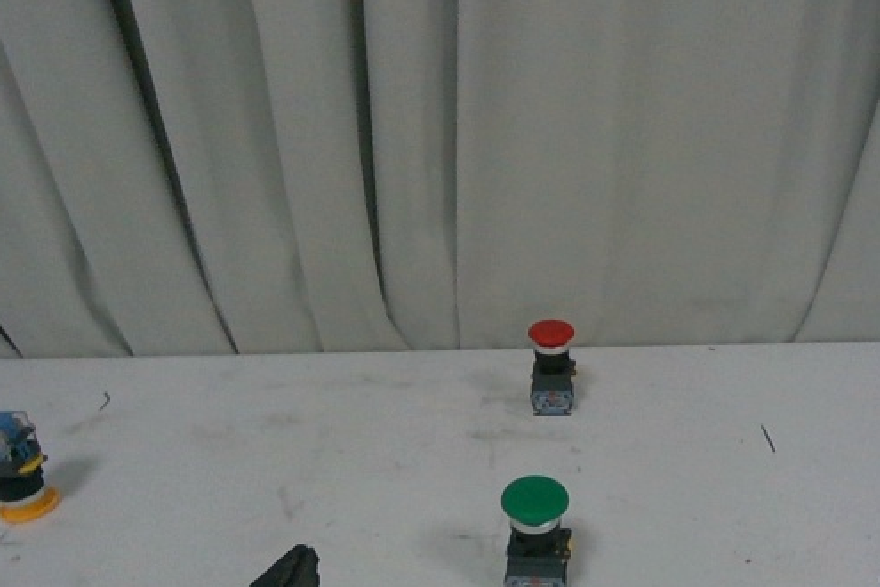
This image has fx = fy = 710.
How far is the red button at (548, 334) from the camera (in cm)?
56.8
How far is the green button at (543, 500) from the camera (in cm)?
39.8
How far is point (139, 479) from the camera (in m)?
0.55
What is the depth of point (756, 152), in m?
0.58
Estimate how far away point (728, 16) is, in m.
0.52
